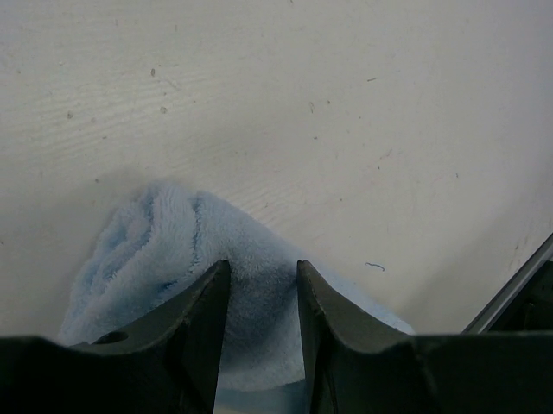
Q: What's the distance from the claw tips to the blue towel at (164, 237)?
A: About 43 mm
